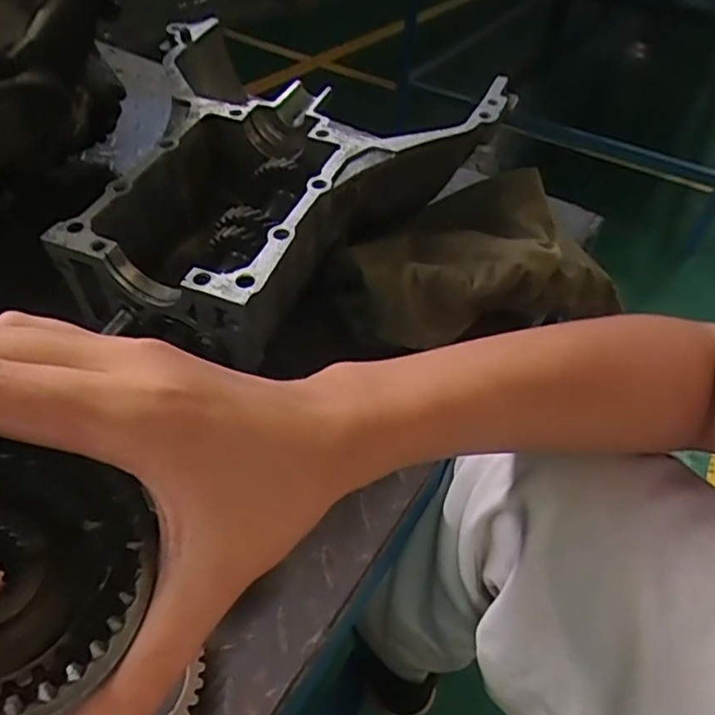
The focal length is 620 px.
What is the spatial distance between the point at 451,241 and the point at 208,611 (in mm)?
323

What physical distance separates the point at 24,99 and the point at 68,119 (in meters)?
0.056

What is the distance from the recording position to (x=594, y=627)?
0.304 m

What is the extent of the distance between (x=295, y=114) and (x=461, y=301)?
19.5cm

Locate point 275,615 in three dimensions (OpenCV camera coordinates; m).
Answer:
(-0.041, 0.129, 0.307)

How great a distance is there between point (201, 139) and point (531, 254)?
0.843ft

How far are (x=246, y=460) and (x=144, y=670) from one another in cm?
6.0

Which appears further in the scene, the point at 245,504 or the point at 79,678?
the point at 245,504

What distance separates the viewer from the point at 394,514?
34.9 centimetres

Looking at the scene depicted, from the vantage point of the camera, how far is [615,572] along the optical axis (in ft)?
0.974

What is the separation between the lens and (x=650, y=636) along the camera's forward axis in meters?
0.294

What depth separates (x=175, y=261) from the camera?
1.480 ft

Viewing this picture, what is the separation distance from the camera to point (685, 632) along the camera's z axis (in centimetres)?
29.2

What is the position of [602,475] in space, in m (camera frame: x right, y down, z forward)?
(0.121, 0.058, 0.303)

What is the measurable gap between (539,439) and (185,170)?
0.320 metres

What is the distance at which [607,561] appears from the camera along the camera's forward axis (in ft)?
0.978

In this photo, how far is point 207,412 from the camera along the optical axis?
0.169 meters

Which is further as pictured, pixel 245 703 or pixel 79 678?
pixel 245 703

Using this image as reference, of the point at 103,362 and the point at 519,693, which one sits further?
the point at 519,693

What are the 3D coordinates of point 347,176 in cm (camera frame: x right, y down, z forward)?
(-0.6, -12.0, 40.8)

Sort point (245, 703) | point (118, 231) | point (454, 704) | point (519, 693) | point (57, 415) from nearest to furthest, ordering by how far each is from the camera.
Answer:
point (57, 415), point (245, 703), point (519, 693), point (118, 231), point (454, 704)

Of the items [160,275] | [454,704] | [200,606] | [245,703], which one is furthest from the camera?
[454,704]

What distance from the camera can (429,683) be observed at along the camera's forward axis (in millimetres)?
635
